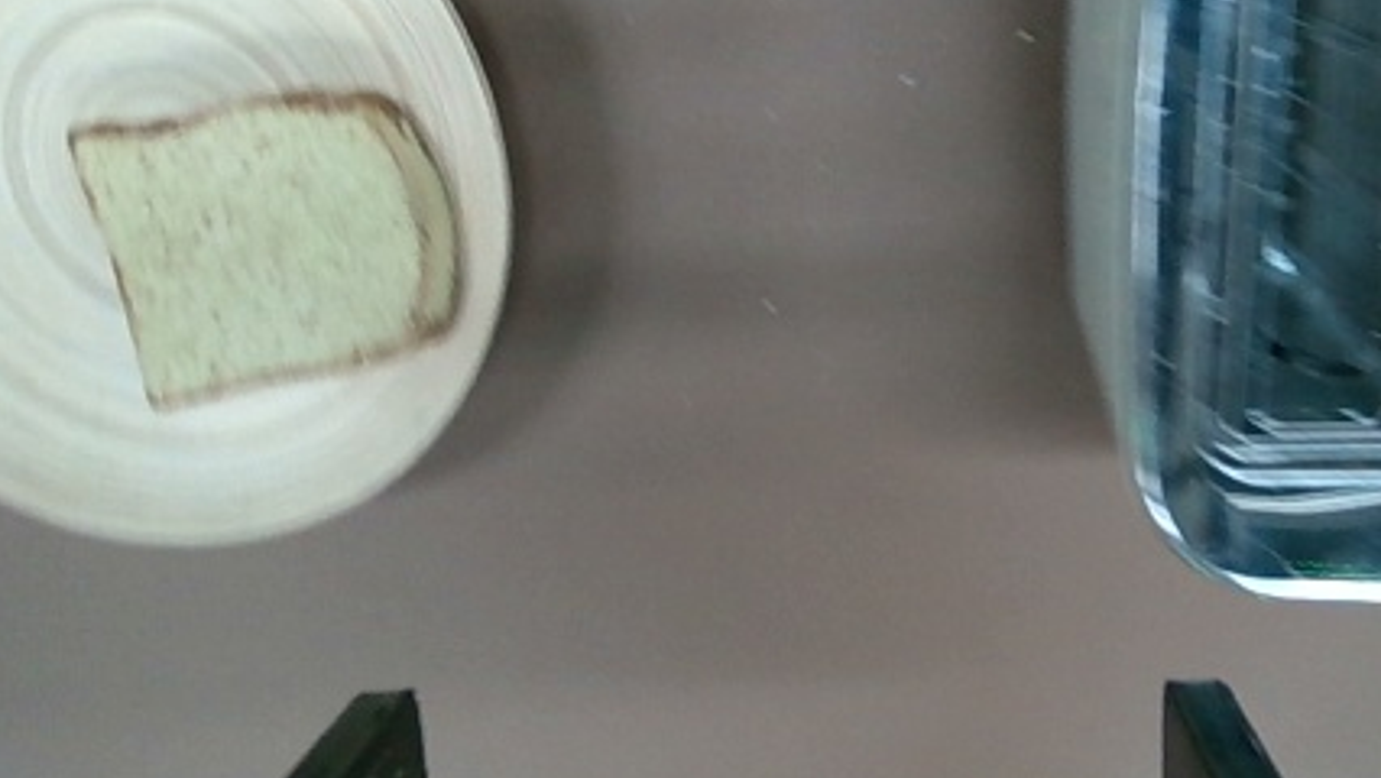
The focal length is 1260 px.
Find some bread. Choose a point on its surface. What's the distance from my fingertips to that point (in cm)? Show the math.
Where the fingertips would meet: pixel (794, 708), depth: about 16.4 cm
Bread: pixel (280, 231), depth: about 48.1 cm
Ahead = object depth - fingertip depth = 48.1 - 16.4 = 31.7 cm
Right of the fingertips: about -21.9 cm
Down from the fingertips: about -6.7 cm
Straight-line distance = sqrt(ahead^2 + right^2 + down^2) = sqrt(31.7^2 + (-21.9)^2 + (-6.7)^2) = 39.1 cm
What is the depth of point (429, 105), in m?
0.465
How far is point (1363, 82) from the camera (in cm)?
32.9
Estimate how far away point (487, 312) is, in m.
0.481
